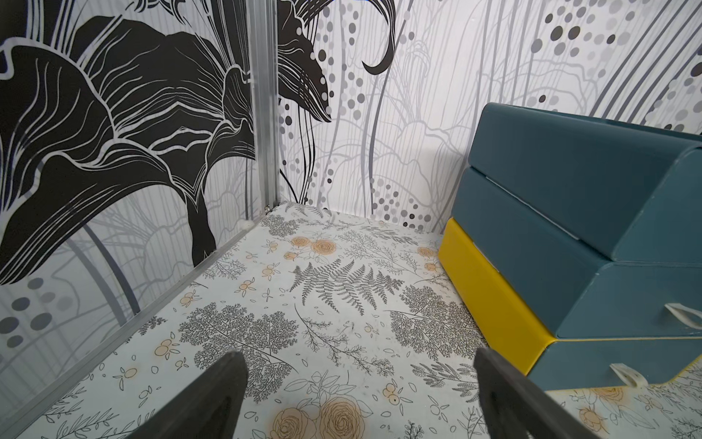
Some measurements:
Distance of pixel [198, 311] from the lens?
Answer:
About 266 millimeters
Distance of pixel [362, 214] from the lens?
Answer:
About 535 millimeters
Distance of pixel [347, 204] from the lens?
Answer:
About 542 millimeters
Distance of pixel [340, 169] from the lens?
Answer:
About 519 millimeters
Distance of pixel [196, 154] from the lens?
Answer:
About 338 millimeters
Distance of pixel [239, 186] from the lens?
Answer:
About 431 millimeters
